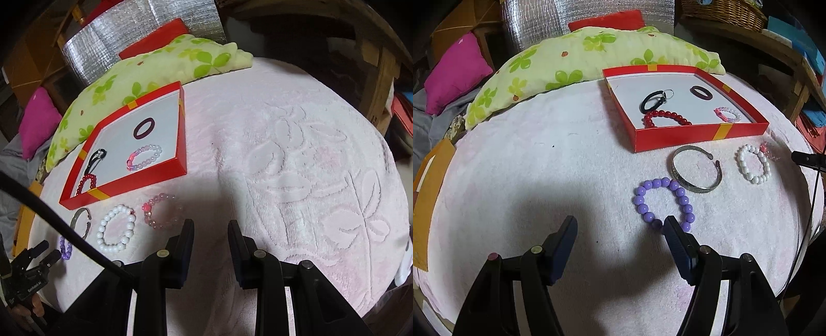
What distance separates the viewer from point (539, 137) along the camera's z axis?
0.224 m

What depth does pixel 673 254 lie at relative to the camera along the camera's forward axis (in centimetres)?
9.2

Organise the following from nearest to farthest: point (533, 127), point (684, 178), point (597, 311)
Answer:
point (597, 311)
point (684, 178)
point (533, 127)

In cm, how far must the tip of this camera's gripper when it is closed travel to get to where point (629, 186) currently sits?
4.2

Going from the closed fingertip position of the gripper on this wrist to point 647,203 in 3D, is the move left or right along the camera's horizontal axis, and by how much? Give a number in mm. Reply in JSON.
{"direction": "right", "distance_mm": 27}

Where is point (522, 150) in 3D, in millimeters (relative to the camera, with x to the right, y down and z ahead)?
(-149, -42, 210)

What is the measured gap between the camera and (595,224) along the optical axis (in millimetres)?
140

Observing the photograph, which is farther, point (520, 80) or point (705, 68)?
point (705, 68)

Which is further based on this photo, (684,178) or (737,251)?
(684,178)

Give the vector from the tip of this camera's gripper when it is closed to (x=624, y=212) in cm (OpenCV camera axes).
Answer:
(0.5, -0.2, 1.5)

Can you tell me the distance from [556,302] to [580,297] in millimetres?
24

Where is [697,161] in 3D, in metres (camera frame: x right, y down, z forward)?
(0.092, -0.019, 0.170)

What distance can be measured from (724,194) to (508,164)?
0.286 meters

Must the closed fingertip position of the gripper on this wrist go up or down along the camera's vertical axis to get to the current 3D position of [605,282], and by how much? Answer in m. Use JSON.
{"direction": "down", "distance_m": 0.052}

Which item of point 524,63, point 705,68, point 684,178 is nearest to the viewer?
point 684,178

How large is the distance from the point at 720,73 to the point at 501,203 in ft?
2.301

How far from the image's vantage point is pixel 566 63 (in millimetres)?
309

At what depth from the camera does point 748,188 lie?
143 mm

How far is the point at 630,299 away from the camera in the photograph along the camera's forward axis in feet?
0.332

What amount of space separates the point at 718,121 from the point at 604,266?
0.258 metres

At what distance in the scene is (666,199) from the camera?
5.86 inches

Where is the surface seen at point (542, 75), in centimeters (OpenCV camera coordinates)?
(-19.6, -26.1, 30.8)

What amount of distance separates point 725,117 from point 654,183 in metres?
0.188

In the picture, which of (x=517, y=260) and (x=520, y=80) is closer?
(x=517, y=260)

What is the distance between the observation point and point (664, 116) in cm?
21.5

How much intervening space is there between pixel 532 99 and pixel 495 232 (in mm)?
345

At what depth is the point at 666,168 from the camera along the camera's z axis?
0.554 ft
